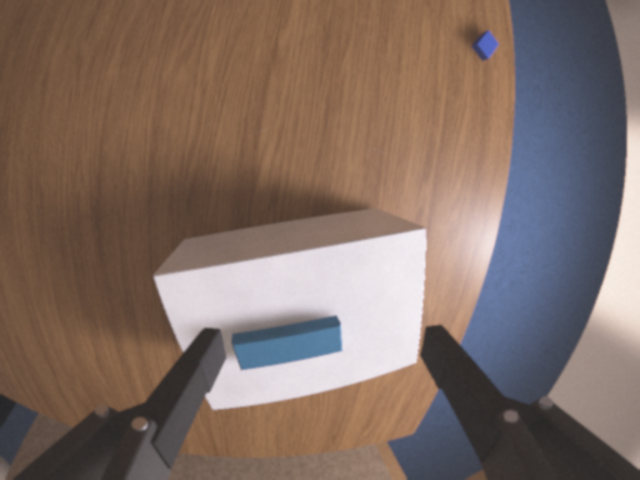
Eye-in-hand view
Query: Tell which is farther away: pixel (x=315, y=388) or the box at (x=301, y=286).
Result: pixel (x=315, y=388)
Query: Distance of the block at (x=288, y=343) from the lens in centimetres? Digits only.
Result: 15.8
Query: How far is pixel (x=350, y=315) from where the picture was taken in centimetres? Digits only.
Result: 17.8
